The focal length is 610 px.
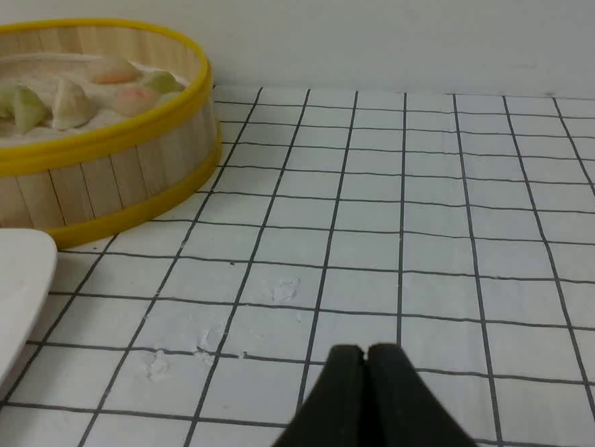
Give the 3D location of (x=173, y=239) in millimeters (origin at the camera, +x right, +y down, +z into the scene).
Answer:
(-82, 10, 415)

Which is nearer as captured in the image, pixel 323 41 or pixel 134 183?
pixel 134 183

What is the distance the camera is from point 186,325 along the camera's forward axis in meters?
0.35

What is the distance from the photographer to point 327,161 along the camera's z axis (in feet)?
1.62

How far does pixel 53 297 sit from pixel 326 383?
311 mm

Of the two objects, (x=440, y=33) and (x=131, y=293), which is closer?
(x=131, y=293)

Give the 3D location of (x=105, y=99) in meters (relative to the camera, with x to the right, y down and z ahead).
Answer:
(-0.160, -0.104, 0.531)

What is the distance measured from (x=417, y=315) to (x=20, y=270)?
230 millimetres

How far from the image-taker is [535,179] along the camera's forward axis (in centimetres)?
45.9

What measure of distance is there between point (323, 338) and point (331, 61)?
341 millimetres

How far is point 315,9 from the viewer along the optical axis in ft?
1.86

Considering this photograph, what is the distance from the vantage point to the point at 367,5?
558 mm

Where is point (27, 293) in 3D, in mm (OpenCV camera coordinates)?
(-150, 39, 355)

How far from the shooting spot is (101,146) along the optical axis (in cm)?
38.9

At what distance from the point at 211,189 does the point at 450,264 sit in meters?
0.19

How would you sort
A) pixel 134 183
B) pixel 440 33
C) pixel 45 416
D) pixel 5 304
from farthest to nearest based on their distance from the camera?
pixel 440 33 > pixel 134 183 > pixel 5 304 > pixel 45 416

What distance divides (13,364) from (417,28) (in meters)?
0.43

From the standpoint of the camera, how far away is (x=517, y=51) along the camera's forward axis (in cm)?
55.9

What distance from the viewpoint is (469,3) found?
541 millimetres

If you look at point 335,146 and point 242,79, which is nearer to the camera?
point 335,146

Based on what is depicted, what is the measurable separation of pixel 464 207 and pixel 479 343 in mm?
134

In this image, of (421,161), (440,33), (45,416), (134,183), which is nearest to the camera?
(45,416)

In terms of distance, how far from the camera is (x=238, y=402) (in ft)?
0.99
